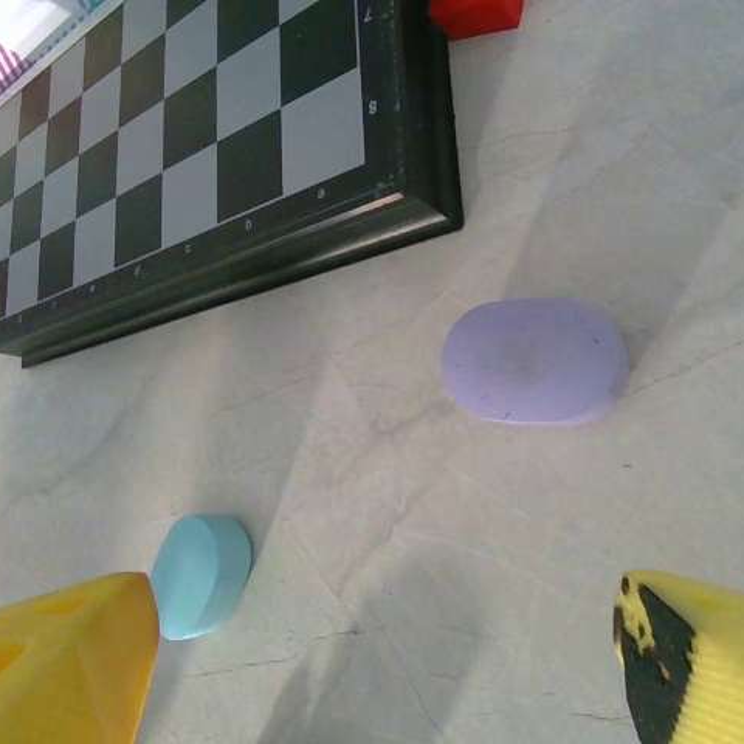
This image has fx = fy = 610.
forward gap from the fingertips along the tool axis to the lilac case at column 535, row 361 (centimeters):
10.4
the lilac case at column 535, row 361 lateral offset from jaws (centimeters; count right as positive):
4.8
